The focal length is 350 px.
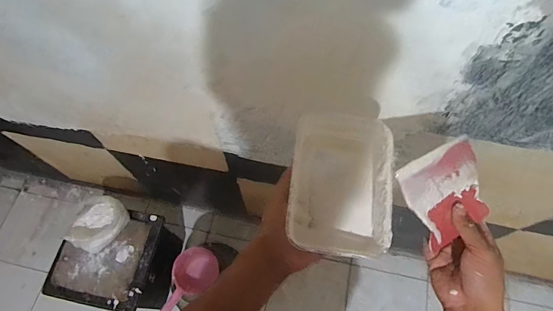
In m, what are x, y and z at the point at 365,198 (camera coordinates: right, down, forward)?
(0.111, 0.054, 0.441)

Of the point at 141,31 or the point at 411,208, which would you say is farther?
the point at 141,31

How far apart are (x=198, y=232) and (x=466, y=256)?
3.948ft

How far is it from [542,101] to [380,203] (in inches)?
11.61

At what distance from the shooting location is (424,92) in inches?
20.97

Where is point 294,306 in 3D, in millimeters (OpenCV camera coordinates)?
(67, 565, 1308)

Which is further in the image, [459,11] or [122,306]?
[122,306]

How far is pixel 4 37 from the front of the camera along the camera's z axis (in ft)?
2.080

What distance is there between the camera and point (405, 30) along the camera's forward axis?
43.7 cm

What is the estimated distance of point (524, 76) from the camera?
47.0 centimetres

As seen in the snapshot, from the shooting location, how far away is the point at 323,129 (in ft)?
1.564

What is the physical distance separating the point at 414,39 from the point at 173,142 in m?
0.653

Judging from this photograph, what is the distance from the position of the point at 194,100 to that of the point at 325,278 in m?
0.916

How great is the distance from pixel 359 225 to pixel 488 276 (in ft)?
0.475

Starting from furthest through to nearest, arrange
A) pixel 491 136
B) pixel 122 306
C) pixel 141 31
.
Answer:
1. pixel 122 306
2. pixel 491 136
3. pixel 141 31

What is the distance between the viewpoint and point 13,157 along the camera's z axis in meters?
1.423

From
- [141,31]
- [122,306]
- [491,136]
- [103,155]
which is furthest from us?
[103,155]

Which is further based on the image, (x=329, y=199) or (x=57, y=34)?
(x=57, y=34)

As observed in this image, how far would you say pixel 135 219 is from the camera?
109.2 centimetres

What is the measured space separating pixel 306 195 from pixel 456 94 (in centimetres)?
27.7

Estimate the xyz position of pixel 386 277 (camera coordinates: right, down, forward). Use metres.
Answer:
(0.428, 0.474, 1.368)

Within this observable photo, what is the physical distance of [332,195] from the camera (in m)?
0.448

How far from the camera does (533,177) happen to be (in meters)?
0.686
